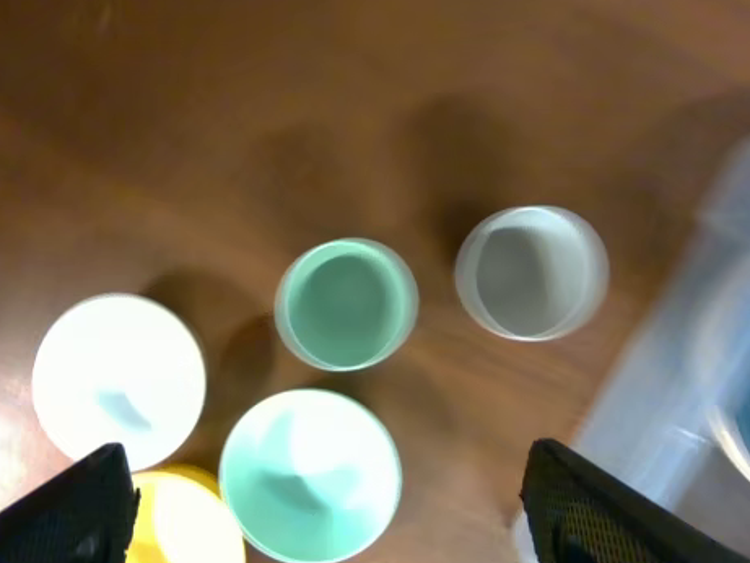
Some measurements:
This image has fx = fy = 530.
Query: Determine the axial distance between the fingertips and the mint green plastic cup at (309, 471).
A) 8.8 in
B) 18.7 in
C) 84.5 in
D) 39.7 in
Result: A
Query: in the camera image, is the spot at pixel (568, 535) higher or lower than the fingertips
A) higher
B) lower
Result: B
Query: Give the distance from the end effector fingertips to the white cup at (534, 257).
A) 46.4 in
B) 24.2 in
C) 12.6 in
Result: C
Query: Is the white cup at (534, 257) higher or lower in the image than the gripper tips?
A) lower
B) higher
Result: B
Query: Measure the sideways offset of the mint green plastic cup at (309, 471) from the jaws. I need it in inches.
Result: left 0.8 in
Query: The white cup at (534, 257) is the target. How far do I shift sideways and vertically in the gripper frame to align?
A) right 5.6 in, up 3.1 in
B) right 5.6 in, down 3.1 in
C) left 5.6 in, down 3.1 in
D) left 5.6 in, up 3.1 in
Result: B
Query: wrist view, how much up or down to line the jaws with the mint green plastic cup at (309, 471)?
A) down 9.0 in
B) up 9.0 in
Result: A
